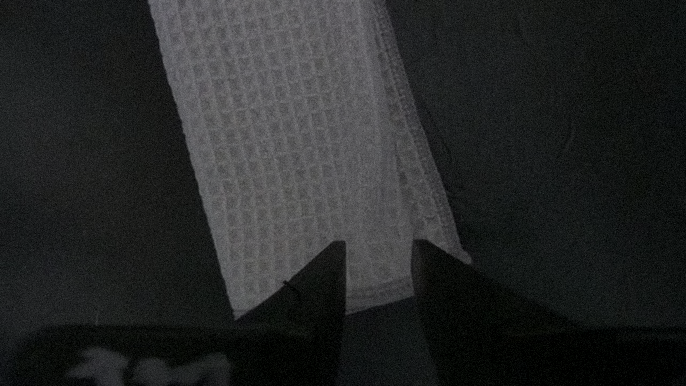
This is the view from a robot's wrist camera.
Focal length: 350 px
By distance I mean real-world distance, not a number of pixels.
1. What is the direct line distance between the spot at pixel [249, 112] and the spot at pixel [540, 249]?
145 millimetres
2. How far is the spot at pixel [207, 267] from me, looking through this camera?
175 millimetres
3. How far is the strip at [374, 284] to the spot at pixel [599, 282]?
98 millimetres
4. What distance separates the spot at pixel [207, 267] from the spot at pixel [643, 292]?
200 millimetres
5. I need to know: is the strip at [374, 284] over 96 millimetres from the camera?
yep
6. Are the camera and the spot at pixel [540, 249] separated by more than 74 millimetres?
yep
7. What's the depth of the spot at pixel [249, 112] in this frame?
159 millimetres
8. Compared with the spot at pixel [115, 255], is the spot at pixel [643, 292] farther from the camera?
nope
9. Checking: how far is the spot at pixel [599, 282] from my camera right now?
150 millimetres
